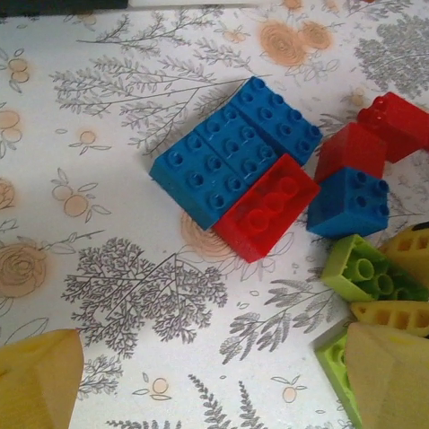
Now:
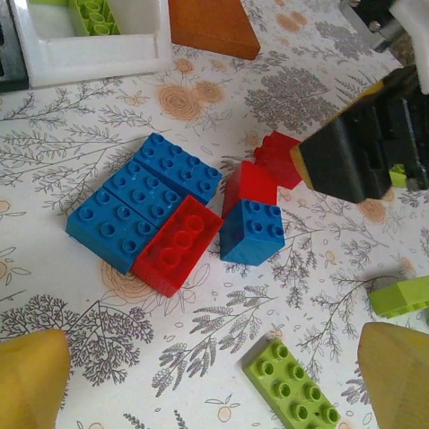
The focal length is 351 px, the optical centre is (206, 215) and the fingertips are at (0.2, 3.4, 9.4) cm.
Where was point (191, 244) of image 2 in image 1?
[282, 209]
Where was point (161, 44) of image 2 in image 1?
out of view
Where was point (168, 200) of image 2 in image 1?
[262, 156]
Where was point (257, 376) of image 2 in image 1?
[330, 362]
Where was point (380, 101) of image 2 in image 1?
out of view
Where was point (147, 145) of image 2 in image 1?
[246, 90]
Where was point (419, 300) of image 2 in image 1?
out of view
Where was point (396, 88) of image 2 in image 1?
out of view
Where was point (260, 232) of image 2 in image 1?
[364, 208]
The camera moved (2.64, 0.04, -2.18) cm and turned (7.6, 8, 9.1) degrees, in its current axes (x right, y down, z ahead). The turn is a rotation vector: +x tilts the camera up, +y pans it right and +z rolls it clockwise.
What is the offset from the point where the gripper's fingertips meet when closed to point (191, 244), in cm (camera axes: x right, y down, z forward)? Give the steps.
Same point in image 1: (282, 209)
Lens distortion: small
With the camera's turn undone = (282, 209) rotated by (-7.6, -8, -9.1) degrees = (234, 247)
Shift in x = 234 - 191 = 43 px
Pixels from centre = 234 - 206 = 28 px
Depth = (focal length × move right - pixels from centre × move ahead) / shift = (351 × 2.64 - 28 × (-2.18)) / 43 = (926.64 - (-61.04)) / 43 = 987.68 / 43 = 23.0 cm
Right of the camera = (x - centre x) × depth / focal length = (191 - 206) × 23.0 / 351 = -1.0 cm
Down from the camera = (y - centre y) × depth / focal length = (244 - 215) × 23.0 / 351 = 1.9 cm
Offset = (right, down, depth) - fingertips = (-1.0, 1.9, 23.0) - (0.2, 3.4, 9.4) = (-1.2, -1.5, 13.6) cm
Between the fingers? no
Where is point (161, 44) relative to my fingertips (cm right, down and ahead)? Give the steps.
Same point in image 1: out of view, so can't triangulate
Estimated depth ≈ 28.8 cm
Right of the camera ≈ -3.7 cm
Down from the camera ≈ -14.2 cm
Offset = (right, down, depth) - fingertips = (-3.7, -14.2, 28.8) - (0.2, 3.4, 9.4) = (-3.9, -17.6, 19.4) cm
Between the fingers? no
